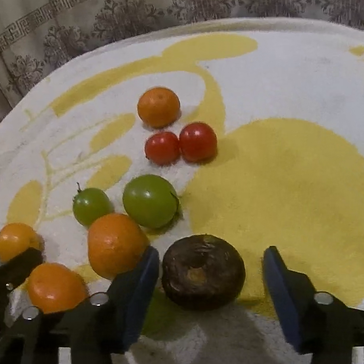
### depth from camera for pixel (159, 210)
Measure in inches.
5.6 inches

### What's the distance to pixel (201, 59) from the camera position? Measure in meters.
0.297 meters

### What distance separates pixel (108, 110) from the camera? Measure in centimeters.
27.7 centimeters

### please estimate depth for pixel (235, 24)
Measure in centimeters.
35.9 centimeters

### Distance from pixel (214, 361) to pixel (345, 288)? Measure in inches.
3.1 inches

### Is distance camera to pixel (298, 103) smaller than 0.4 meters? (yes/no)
Yes

